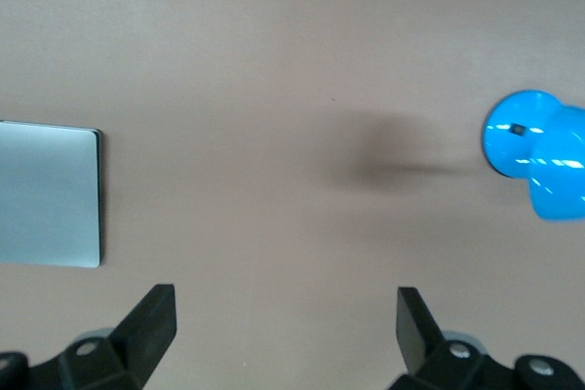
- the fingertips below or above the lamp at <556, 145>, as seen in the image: below
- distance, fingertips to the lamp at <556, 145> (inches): 12
